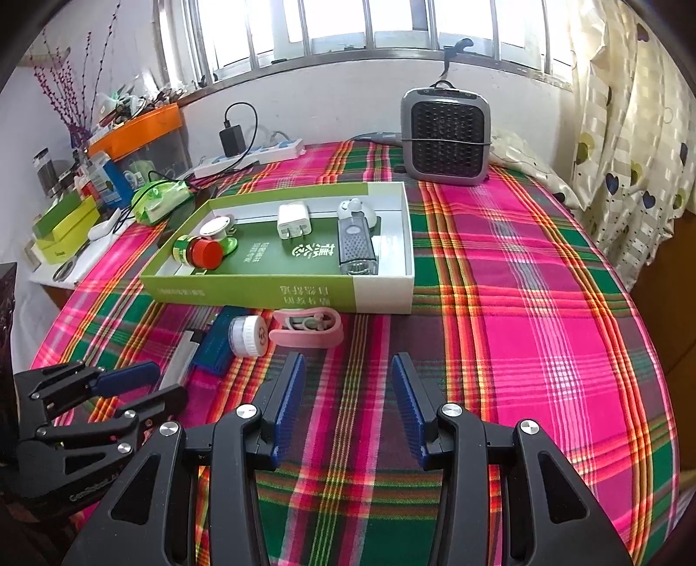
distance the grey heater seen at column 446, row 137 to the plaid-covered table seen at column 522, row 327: 24 cm
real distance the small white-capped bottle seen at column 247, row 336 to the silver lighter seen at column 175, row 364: 7 cm
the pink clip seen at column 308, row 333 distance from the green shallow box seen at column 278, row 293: 4 cm
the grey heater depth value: 27 cm
